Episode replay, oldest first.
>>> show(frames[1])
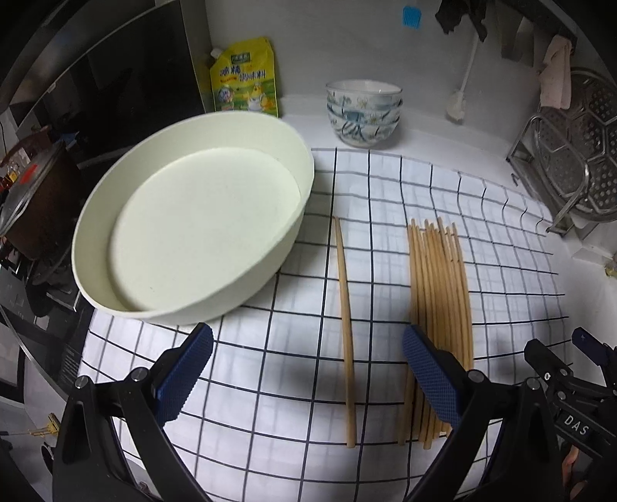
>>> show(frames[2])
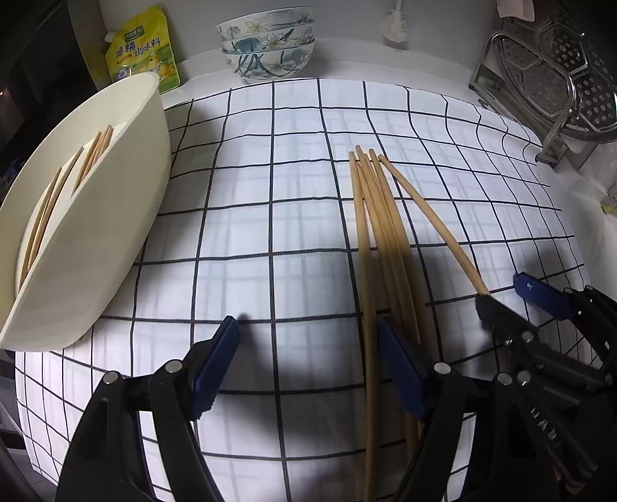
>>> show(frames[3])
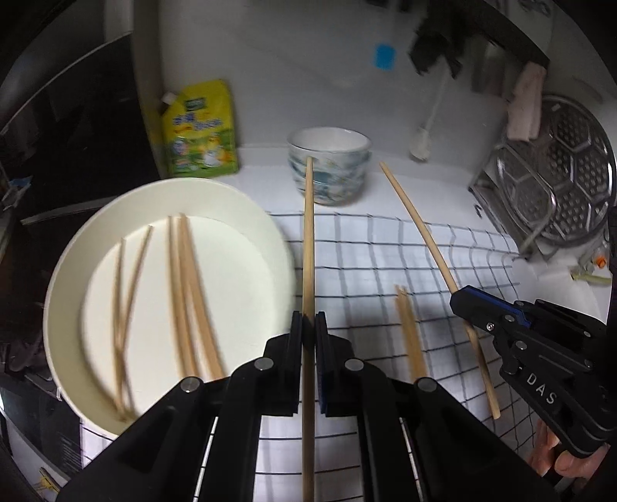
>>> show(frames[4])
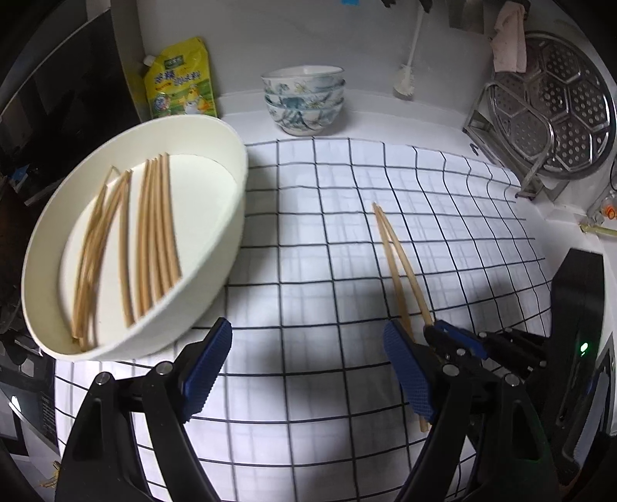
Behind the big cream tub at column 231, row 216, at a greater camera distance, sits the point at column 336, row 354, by 36 mm.
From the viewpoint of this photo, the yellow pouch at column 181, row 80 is 278 mm away.
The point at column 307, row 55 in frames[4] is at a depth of 297 mm.
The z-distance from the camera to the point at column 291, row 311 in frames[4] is 196 mm.
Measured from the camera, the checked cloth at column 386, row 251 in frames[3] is 321 mm away.
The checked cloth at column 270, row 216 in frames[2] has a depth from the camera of 151 mm.
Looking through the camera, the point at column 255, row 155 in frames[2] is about 176 mm away.
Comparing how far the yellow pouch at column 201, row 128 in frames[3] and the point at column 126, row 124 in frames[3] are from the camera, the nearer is the point at column 126, row 124 in frames[3].
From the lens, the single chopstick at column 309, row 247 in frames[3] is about 146 mm away.
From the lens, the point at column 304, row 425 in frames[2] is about 100 mm away.
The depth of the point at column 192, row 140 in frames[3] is 336 mm.
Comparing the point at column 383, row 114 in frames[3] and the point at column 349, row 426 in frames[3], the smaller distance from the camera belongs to the point at column 349, row 426 in frames[3].
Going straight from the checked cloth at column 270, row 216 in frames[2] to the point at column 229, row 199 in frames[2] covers 35 mm.
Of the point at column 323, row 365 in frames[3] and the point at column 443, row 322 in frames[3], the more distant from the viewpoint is the point at column 443, row 322 in frames[3].
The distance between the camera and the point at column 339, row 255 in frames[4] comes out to 224 mm.
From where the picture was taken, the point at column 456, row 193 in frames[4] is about 286 mm away.
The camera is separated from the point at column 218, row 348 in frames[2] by 89 mm.
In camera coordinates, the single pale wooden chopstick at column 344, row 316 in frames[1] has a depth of 214 mm.
